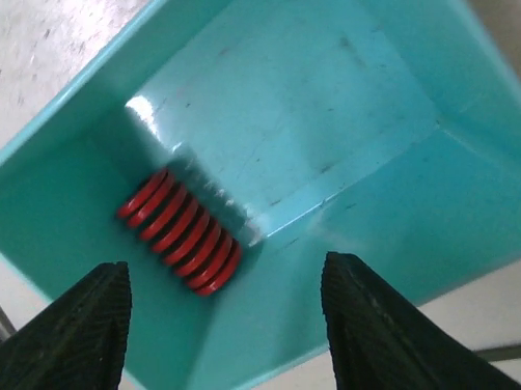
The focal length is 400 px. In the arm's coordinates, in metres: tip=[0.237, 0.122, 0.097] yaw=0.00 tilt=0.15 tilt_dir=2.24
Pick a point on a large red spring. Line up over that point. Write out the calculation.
Large red spring: at (168, 216)
Spot straight below the gripper: (238, 149)
Gap right in the image ≈ -0.026 m
Gap up in the image ≈ -0.019 m
Image right, in the arm's axes = (cos(yaw), sin(yaw)) = (cos(0.00), sin(0.00)) = (1.000, 0.000)
Image up, in the arm's axes = (-sin(yaw), cos(yaw)) = (0.000, 1.000)
Move = gap right × image right + gap up × image up = -0.026 × (1.000, 0.000) + (-0.019) × (0.000, 1.000) = (-0.026, -0.019) m
New position = tip + move = (0.237, 0.122) + (-0.026, -0.019) = (0.211, 0.103) m
Length of the move = √((-0.026)² + (-0.019)²) = 0.032 m
Lined up before the move (within 0.02 m)? 0.032 ≥ 0.02, so no
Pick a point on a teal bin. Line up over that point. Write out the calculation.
Teal bin: at (313, 74)
Spot straight below the gripper: (238, 149)
Gap right in the image ≈ 0.029 m
Gap up in the image ≈ 0.033 m
Image right, in the arm's axes = (cos(yaw), sin(yaw)) = (cos(0.00), sin(0.00)) = (1.000, 0.000)
Image up, in the arm's axes = (-sin(yaw), cos(yaw)) = (0.000, 1.000)
Move = gap right × image right + gap up × image up = 0.029 × (1.000, 0.000) + 0.033 × (0.000, 1.000) = (0.029, 0.033) m
New position = tip + move = (0.237, 0.122) + (0.029, 0.033) = (0.266, 0.155) m
Length of the move = √(0.029² + 0.033²) = 0.044 m
Lined up before the move (within 0.02 m)? 0.044 ≥ 0.02, so no
